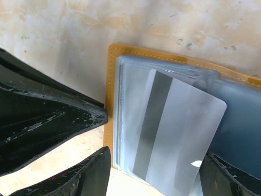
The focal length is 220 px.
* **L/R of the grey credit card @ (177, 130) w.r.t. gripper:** right
